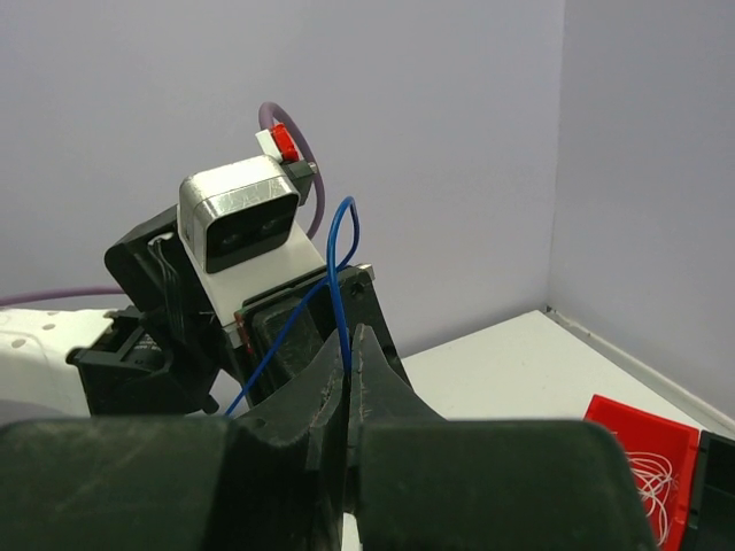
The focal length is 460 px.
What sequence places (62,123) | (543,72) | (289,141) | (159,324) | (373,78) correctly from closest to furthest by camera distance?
(289,141) → (159,324) → (62,123) → (373,78) → (543,72)

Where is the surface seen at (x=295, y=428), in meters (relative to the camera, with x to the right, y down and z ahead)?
(-0.011, 0.023, 0.070)

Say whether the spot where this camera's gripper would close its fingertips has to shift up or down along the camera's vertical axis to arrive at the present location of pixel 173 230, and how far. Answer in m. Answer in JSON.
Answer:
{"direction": "up", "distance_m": 0.045}

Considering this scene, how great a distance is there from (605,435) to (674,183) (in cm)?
72.2

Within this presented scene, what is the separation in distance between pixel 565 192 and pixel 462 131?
0.240 metres

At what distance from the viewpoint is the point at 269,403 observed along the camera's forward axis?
8.5 centimetres

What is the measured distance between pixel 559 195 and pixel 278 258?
741 millimetres

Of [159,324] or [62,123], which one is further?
[62,123]

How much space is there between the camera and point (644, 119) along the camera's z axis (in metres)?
0.631

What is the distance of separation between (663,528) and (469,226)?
498 millimetres

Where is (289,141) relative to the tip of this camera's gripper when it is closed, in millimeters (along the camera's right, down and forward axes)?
(-30, -80, 53)

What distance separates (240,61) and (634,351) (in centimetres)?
76.1

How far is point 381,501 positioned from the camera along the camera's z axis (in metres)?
0.030

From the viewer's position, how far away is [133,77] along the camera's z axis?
0.520m

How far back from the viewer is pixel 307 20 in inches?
22.18

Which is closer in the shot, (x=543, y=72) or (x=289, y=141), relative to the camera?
(x=289, y=141)

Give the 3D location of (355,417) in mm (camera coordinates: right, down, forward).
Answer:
(-2, 24, 79)

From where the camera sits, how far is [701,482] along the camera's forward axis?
47.9 centimetres

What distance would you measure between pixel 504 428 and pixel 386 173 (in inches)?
26.89

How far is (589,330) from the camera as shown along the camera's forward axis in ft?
2.816

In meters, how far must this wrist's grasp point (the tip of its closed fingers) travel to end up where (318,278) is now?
0.067

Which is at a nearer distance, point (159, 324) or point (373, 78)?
point (159, 324)

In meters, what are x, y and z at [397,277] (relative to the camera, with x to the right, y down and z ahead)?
(0.048, -0.003, 0.782)

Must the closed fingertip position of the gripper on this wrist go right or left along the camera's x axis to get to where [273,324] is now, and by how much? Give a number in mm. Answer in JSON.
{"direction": "left", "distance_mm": 35}

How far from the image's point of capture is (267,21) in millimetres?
547

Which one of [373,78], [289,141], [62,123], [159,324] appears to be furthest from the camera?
[373,78]

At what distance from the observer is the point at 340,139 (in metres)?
0.646
